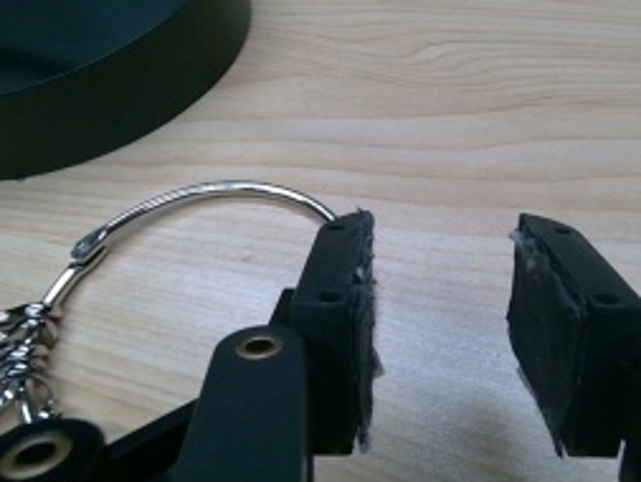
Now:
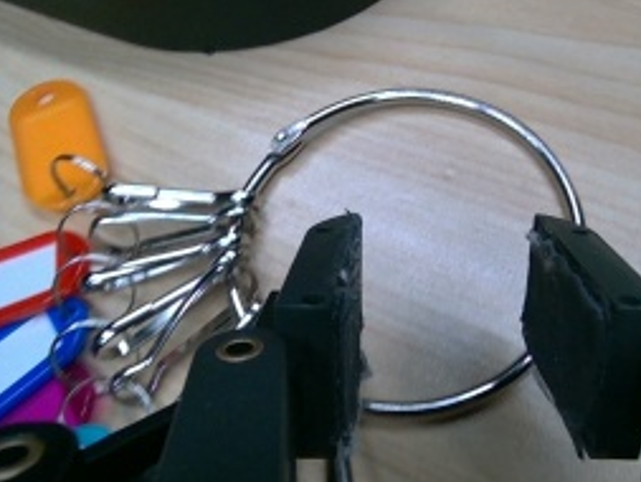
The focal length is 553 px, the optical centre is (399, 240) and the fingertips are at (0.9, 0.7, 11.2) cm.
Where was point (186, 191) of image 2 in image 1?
out of view
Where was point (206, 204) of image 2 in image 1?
out of view
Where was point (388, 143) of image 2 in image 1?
[190, 236]
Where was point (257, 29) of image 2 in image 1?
[73, 146]
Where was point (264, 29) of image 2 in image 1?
[80, 146]
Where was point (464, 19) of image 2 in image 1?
[264, 114]
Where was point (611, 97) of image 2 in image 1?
[397, 163]
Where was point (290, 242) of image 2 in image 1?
[94, 344]
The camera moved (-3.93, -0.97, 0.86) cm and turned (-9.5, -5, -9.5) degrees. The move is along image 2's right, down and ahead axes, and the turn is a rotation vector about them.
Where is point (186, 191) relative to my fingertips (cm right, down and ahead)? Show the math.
Same point in image 1: out of view, so can't triangulate
Depth by eye ≈ 13.6 cm
Right of the camera = (x − centre x) × depth / focal length = (186 − 399) × 13.6 / 553 = -5.2 cm
Down from the camera = (y − centre y) × depth / focal length = (191 − 240) × 13.6 / 553 = -1.2 cm
From the fingertips = (right, down, depth) − fingertips = (-5.2, -1.2, 13.6) − (0.9, 0.7, 11.2) = (-6.1, -1.9, 2.4) cm
Between the fingers? no
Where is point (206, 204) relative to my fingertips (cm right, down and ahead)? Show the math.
Same point in image 1: out of view, so can't triangulate
Depth by eye ≈ 13.4 cm
Right of the camera = (x − centre x) × depth / focal length = (206 − 399) × 13.4 / 553 = -4.7 cm
Down from the camera = (y − centre y) × depth / focal length = (204 − 240) × 13.4 / 553 = -0.9 cm
From the fingertips = (right, down, depth) − fingertips = (-4.7, -0.9, 13.4) − (0.9, 0.7, 11.2) = (-5.6, -1.6, 2.2) cm
Between the fingers? no
